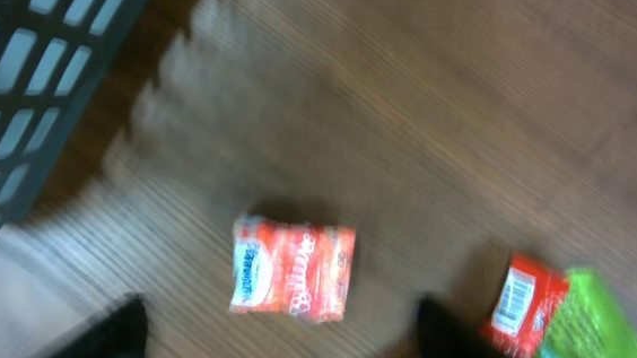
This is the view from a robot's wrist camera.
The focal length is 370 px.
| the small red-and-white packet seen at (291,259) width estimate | 7.0 centimeters |
